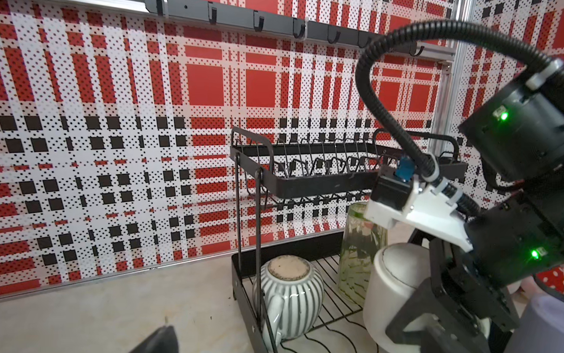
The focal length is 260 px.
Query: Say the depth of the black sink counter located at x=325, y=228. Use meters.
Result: no black sink counter in view
Query: Please tell me the depth of the surface at x=546, y=69 as seen from the camera. Use meters.
Result: 0.160 m
Query: I want to know how far the upturned white mug located at x=397, y=285 is from the camera. Use meters.
Result: 0.234 m
Query: how far away is the surface at x=46, y=105 from the camera in this shot
Use meters.
Result: 0.452 m
